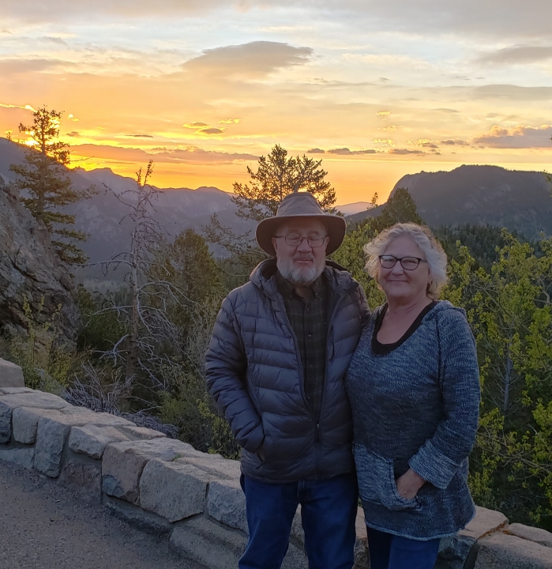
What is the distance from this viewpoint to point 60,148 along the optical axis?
23688mm

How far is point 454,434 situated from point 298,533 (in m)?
1.23

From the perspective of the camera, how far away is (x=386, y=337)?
2.35 meters

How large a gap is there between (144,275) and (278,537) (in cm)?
1207

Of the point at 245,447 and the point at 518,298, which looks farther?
the point at 518,298

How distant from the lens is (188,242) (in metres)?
21.8

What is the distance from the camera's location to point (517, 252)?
6867 mm

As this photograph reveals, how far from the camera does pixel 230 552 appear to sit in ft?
10.6

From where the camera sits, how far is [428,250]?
236 centimetres

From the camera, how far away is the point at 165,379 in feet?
44.7

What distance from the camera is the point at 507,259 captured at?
6996 mm

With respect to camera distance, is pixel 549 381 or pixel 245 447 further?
pixel 549 381

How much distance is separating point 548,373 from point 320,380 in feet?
19.9

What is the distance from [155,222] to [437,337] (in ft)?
38.3

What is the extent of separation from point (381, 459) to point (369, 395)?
250 mm

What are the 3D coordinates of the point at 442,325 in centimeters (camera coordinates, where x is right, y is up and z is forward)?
(61, -15, 218)

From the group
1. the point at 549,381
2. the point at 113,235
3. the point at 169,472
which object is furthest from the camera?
the point at 113,235

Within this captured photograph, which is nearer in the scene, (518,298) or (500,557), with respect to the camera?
(500,557)

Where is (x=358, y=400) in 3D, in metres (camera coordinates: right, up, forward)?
(0.33, -0.46, 2.37)

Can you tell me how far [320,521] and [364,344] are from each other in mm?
799

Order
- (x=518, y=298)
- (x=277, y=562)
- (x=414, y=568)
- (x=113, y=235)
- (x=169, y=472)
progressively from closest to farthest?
(x=414, y=568)
(x=277, y=562)
(x=169, y=472)
(x=518, y=298)
(x=113, y=235)

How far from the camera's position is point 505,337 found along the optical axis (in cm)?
718

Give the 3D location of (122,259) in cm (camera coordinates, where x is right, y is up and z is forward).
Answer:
(-328, 53, 1275)
